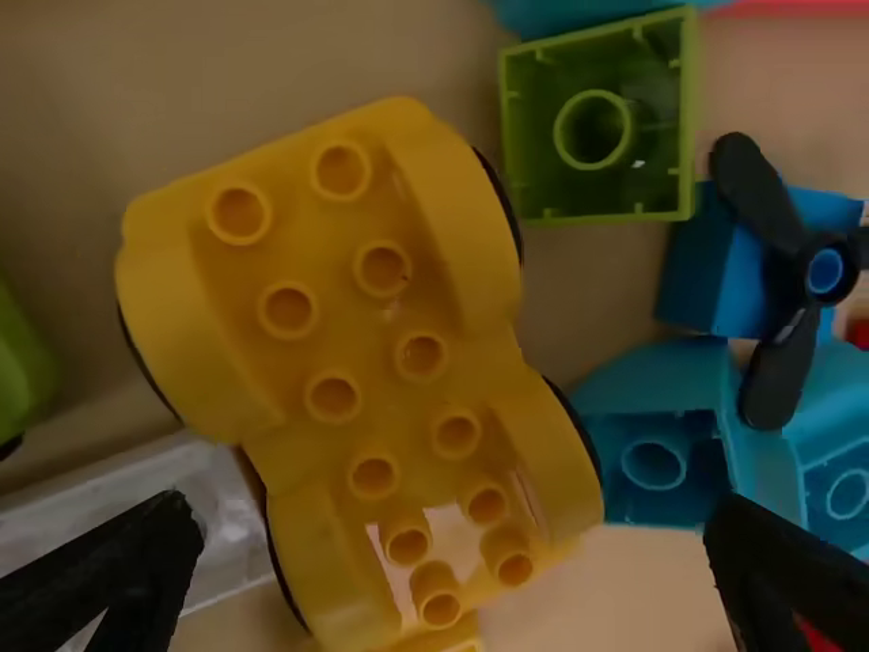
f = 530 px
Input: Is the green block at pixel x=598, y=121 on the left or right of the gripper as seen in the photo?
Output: right
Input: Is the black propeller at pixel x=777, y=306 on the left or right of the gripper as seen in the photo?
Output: right
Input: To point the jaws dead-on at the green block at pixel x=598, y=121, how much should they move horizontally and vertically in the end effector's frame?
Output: 2.7 centimeters to the right and 6.5 centimeters up.
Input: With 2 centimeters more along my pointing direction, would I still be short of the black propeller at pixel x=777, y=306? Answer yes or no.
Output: Yes.
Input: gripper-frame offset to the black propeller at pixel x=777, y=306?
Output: 6.9 centimeters to the right, 2.9 centimeters up and 3.1 centimeters forward.
